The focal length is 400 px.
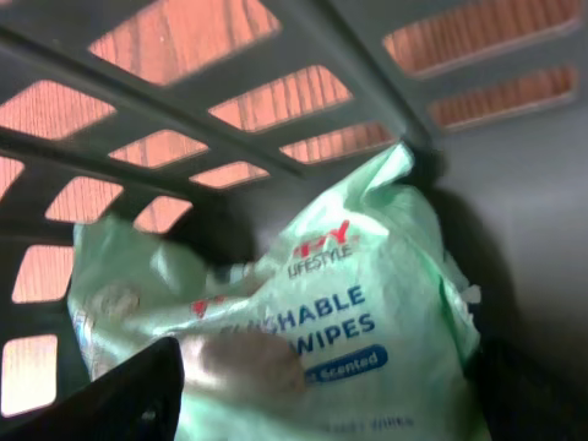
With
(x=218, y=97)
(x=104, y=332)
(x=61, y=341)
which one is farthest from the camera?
(x=61, y=341)

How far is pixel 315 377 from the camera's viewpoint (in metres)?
0.081

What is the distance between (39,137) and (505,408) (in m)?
0.110

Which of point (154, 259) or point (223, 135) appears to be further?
point (154, 259)

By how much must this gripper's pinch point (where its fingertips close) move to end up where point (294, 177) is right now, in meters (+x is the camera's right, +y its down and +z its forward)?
(-0.007, -0.046, 0.016)

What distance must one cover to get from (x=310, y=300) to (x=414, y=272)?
0.070 feet

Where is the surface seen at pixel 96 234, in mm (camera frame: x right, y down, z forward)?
(-54, 4, 113)

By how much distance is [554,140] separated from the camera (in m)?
0.080

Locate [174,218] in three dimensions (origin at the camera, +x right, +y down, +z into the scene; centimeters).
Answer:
(-3.8, -0.1, 13.1)

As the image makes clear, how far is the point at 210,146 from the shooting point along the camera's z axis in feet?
0.304

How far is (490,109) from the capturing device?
0.078m

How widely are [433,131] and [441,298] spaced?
37mm

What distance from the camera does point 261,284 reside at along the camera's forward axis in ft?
0.294

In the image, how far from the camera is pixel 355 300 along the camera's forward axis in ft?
0.252

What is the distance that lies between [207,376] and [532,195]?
0.272 feet

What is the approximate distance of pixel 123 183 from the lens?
107 millimetres

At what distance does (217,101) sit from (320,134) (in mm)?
24

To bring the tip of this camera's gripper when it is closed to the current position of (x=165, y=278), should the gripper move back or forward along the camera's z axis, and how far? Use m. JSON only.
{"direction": "forward", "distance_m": 0.018}

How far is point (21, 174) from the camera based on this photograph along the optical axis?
9.4cm

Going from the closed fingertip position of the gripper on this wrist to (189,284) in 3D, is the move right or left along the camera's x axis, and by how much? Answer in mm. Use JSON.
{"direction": "left", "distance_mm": 36}

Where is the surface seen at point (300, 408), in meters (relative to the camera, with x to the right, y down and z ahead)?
(0.002, 0.039, 0.083)

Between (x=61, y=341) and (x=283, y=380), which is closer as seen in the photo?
(x=283, y=380)

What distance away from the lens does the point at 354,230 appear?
0.262 ft

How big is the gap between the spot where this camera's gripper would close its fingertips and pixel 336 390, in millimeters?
14

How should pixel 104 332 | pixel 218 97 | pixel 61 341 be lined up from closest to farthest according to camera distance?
1. pixel 218 97
2. pixel 104 332
3. pixel 61 341
